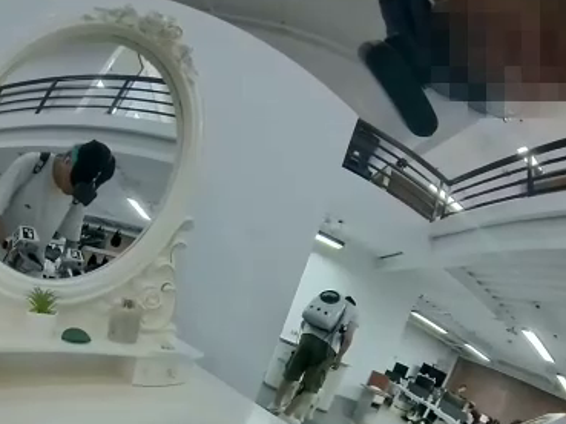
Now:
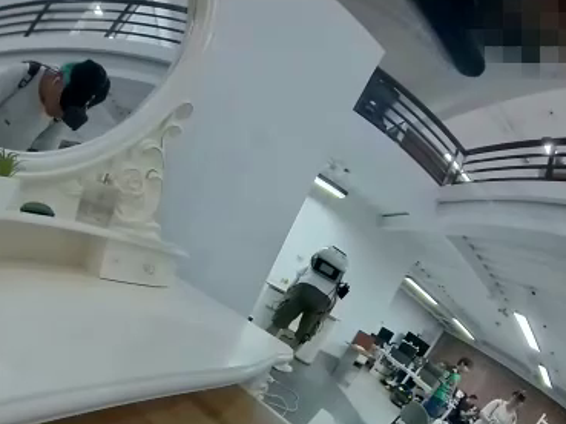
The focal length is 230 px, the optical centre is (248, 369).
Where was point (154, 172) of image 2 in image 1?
[168, 285]
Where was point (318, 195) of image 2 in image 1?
[319, 249]
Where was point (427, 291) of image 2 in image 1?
[435, 321]
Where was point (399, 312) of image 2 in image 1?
[411, 345]
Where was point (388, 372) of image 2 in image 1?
[408, 407]
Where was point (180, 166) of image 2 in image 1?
[188, 265]
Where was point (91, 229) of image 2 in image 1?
[122, 350]
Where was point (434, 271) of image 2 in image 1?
[439, 301]
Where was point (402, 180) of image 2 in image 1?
[393, 223]
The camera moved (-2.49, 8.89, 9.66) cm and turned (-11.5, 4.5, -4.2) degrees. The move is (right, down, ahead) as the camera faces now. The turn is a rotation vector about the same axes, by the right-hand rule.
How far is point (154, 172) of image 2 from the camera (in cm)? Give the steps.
Match in image 1: (168, 285)
Lens distortion: too large to triangulate
Depth by eye ≈ 39.5 cm
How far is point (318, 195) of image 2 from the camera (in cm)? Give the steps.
Match in image 1: (319, 249)
Lens distortion: too large to triangulate
Depth by eye ≈ 276.4 cm
